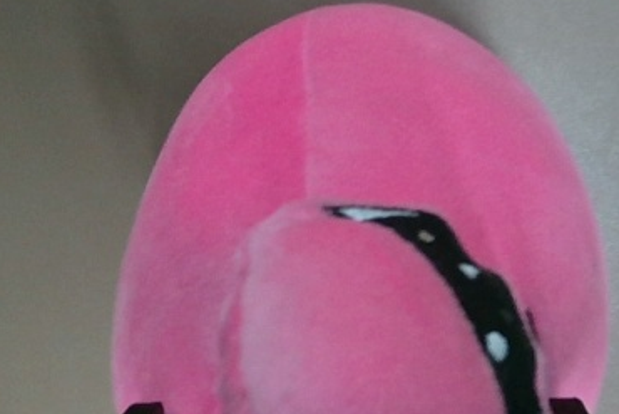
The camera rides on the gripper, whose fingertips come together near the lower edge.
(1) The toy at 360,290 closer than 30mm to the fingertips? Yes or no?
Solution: No.
